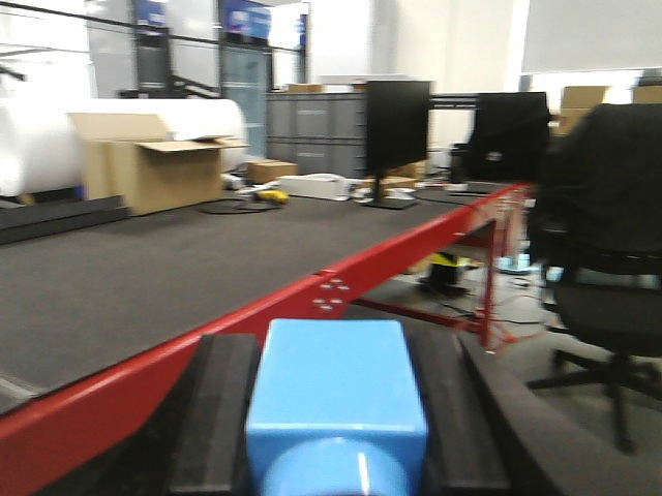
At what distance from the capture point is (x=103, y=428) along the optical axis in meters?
0.71

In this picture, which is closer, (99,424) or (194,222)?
(99,424)

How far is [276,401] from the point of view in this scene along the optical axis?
0.09m

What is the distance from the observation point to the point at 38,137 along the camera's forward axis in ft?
5.67

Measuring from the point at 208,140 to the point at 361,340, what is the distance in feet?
6.07

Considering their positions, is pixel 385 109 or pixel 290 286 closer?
pixel 290 286

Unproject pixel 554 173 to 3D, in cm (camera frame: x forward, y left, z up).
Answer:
(189.5, -82.8, 21.3)

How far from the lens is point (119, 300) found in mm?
1006

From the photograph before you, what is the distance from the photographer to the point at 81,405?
2.242 ft

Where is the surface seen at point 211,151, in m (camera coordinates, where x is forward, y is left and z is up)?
(1.901, 0.438, 0.295)

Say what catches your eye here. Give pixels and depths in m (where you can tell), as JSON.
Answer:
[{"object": "blue block", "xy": [337, 377], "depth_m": 0.095}, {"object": "dark monitor", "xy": [397, 129], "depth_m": 1.762}, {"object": "black chair", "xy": [611, 259]}]

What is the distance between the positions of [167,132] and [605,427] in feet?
6.27

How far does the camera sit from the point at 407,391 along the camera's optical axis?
9.3 centimetres

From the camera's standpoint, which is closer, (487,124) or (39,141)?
(39,141)

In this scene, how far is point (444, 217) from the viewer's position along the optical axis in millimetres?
1669

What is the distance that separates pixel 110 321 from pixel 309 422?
914 millimetres

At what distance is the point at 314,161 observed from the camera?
95.04 inches
